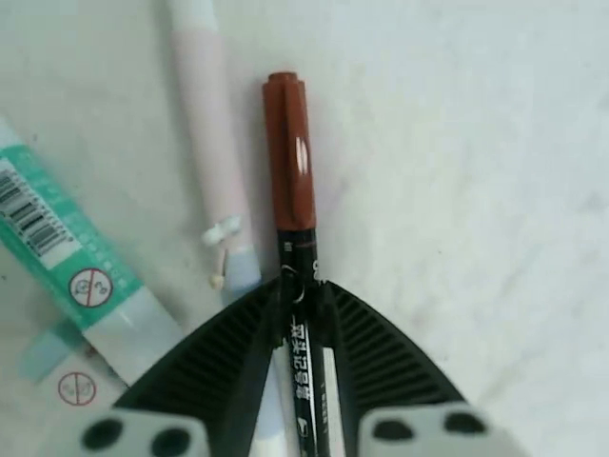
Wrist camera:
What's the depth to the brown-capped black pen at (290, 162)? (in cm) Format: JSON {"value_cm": 11.7}
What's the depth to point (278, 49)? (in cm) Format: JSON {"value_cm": 12.6}
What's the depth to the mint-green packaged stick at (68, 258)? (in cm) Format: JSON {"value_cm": 10.9}
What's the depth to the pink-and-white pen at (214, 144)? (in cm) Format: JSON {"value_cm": 12.8}
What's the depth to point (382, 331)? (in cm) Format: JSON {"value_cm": 10.6}
